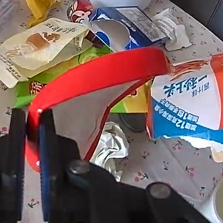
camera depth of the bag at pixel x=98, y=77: 10.5 cm
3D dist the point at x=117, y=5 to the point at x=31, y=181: 35.0 cm
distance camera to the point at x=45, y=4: 40.7 cm
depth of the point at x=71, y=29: 36.0 cm
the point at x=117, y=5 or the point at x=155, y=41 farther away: the point at x=117, y=5
